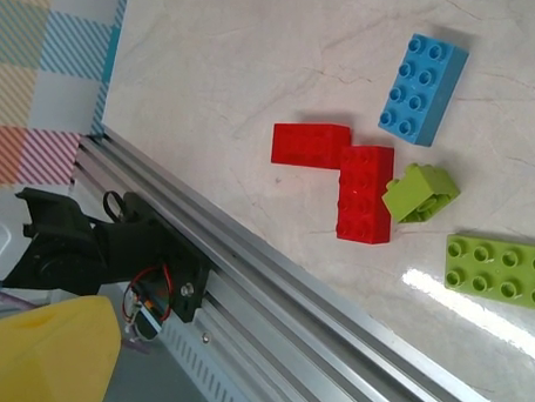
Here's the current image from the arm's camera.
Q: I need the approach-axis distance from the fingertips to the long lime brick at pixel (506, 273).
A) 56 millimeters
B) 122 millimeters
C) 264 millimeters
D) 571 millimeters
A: B
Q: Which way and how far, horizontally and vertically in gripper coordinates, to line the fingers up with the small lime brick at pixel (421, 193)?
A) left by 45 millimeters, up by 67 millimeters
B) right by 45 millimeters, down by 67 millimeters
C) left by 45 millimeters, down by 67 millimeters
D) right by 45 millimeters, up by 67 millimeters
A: B
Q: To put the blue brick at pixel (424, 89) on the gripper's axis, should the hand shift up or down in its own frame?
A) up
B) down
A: B
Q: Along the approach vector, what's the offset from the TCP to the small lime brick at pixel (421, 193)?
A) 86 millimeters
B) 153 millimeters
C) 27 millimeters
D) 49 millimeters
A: B
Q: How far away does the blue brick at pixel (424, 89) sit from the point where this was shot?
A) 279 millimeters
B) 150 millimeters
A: A
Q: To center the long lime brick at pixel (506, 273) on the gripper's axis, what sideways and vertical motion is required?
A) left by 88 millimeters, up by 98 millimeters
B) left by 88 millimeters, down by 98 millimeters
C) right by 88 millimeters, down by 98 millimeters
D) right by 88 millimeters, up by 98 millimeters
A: C
